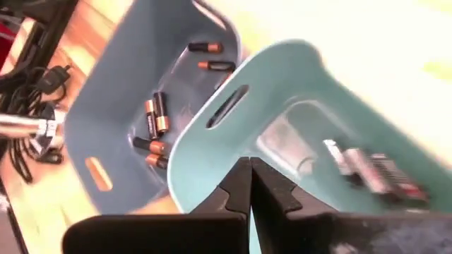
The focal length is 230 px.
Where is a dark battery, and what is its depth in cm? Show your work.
Position in the image: (151, 119)
Edges: (148, 100), (154, 139)
Span in the image = √((154 - 148)² + (139 - 100)²) = 39 px
True span ≈ 4.9 cm
Depth = focal length × true span / span in the image = 230 × 4.9 / 39 = 28.9 cm
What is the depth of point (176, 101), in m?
0.28
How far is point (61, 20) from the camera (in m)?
0.42
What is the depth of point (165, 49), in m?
0.27
